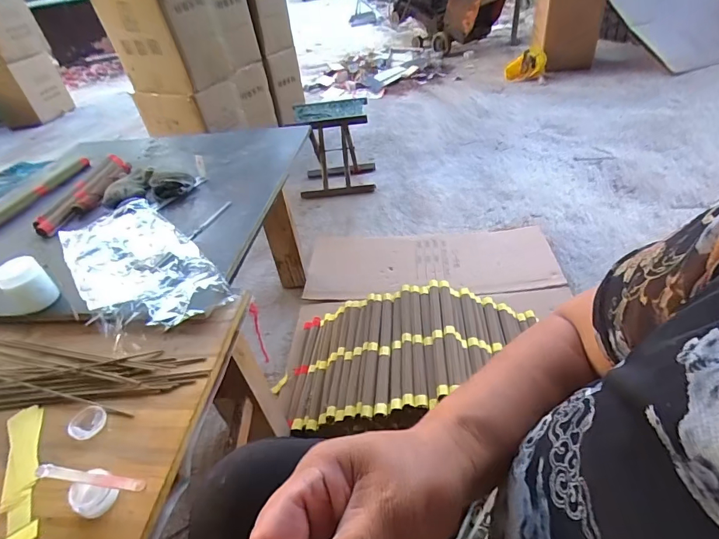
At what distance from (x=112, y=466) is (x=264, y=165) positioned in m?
0.666

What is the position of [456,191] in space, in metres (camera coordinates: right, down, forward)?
(0.359, -0.292, 1.539)

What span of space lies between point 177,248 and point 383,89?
7.155 ft

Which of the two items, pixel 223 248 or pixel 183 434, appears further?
pixel 223 248

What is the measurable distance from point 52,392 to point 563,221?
4.370ft

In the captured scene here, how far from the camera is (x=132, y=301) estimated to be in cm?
57.0

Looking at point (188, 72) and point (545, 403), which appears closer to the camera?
point (545, 403)

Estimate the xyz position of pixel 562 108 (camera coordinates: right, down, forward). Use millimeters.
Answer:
(958, -757, 1947)

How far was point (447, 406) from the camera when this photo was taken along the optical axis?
0.247 metres

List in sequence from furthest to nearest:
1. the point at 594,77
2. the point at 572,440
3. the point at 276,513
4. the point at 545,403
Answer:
the point at 594,77 → the point at 545,403 → the point at 572,440 → the point at 276,513

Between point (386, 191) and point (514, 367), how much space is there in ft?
4.495

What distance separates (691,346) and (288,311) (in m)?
1.054

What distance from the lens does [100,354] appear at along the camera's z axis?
53.9 cm

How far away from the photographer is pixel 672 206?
1297 millimetres

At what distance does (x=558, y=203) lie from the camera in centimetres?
138.6

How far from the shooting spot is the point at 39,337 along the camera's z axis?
584 millimetres

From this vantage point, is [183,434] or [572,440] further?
[183,434]

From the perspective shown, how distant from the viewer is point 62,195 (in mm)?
885

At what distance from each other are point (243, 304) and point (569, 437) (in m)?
0.482

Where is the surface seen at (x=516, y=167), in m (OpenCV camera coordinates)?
(0.612, -0.400, 1.615)

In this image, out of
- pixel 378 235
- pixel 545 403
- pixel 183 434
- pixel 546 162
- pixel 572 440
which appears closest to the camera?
pixel 572 440

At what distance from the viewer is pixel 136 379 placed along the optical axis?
50.2 cm

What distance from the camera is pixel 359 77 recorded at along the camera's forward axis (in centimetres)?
266.9
